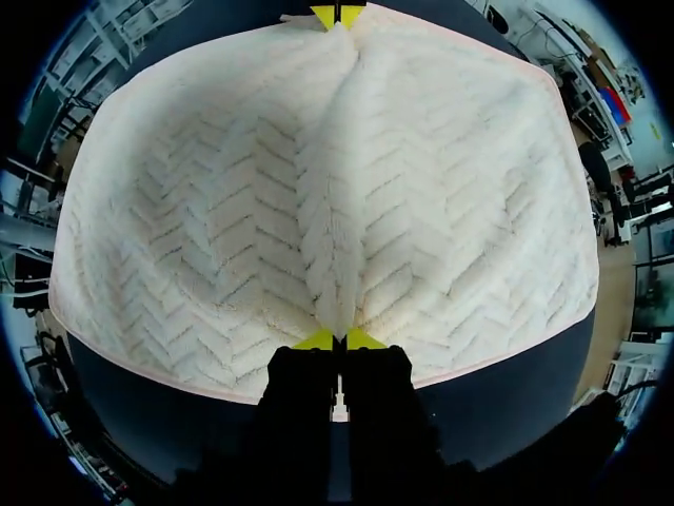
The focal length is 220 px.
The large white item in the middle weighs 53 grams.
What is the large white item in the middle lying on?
A dark surface
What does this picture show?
A fisheye view of a white cloth with a zigzag pattern spread on a dark surface, with a yellow-tipped gripper at its near edge and a cluttered room around it.
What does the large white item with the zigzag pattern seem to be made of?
Soft, fluffy fabric
Estimate the real-world distance between the towel located at (212, 211) and the spot at (393, 285). Give it in metres.
0.115 m
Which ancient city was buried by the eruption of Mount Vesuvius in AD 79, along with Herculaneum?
Pompeii
please estimate depth for the spot at (183, 277)
Give it in metres.
0.112 m
Let me know the depth of the towel located at (212, 211). Give it in metres.
0.120 m
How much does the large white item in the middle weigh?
53 grams
